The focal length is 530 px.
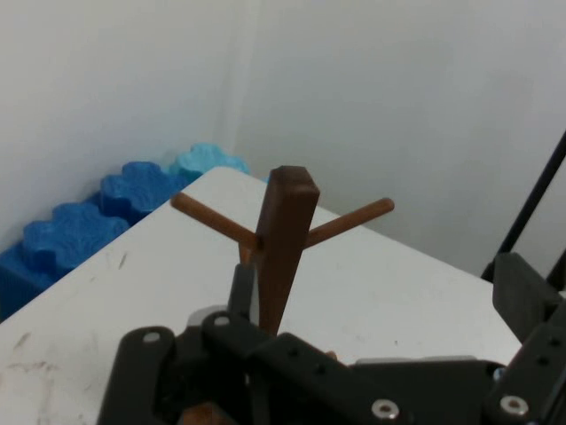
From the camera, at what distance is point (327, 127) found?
4.004 ft

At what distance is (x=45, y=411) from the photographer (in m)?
0.482

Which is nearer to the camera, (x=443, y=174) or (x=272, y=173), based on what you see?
(x=272, y=173)

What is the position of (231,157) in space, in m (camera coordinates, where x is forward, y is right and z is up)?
(1.006, -0.096, 0.104)

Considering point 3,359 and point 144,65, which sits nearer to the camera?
point 3,359

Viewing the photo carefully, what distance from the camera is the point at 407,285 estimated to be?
74.0cm

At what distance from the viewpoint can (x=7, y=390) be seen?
489 mm

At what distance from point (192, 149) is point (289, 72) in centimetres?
33.8

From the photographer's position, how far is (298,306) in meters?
0.659

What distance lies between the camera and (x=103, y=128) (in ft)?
2.732

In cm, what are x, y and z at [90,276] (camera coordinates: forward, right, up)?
(62.5, -22.2, -7.4)

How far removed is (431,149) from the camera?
3.798ft

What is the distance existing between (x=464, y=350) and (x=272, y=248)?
0.459 meters

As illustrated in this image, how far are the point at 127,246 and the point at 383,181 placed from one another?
0.709 metres

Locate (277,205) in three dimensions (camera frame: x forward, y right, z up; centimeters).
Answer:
(27.9, -0.3, 0.4)

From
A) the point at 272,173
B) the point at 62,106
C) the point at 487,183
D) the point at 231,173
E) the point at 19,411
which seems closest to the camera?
the point at 272,173

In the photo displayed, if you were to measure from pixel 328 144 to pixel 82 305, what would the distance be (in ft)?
2.531

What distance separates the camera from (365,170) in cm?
123.7

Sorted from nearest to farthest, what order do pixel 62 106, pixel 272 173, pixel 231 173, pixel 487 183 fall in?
pixel 272 173 < pixel 62 106 < pixel 231 173 < pixel 487 183

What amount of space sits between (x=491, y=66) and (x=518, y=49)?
0.053 m

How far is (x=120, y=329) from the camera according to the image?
1.874ft

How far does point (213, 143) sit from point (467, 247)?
63.2 centimetres

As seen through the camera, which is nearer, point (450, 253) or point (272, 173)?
point (272, 173)
